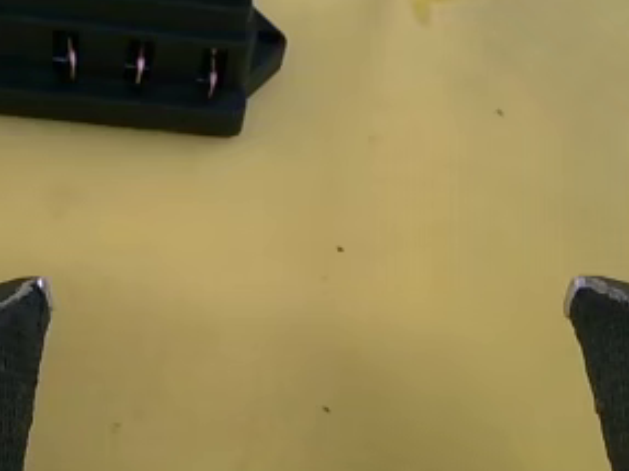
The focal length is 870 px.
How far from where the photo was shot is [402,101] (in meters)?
0.19

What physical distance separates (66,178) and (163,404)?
50 millimetres

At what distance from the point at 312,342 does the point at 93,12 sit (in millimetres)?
72

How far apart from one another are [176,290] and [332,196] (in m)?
0.04

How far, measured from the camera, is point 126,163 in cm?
16.3

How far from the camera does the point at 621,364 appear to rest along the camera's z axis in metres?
0.10

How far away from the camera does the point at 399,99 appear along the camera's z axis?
0.19 m

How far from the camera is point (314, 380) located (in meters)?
0.14

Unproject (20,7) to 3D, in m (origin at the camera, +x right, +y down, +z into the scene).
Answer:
(-0.054, -0.042, 0.154)

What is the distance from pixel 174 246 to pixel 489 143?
0.249 feet

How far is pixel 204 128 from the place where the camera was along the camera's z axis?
0.17 m

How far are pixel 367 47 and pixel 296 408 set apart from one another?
0.308 feet

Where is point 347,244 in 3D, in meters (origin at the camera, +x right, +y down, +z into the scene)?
(0.006, 0.002, 0.164)

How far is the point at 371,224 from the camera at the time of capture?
169 mm

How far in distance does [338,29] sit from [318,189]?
0.158ft

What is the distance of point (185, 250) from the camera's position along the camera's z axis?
15.4 centimetres

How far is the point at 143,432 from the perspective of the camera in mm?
129

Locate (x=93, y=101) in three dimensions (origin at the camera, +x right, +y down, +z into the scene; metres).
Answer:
(-0.042, -0.025, 0.161)
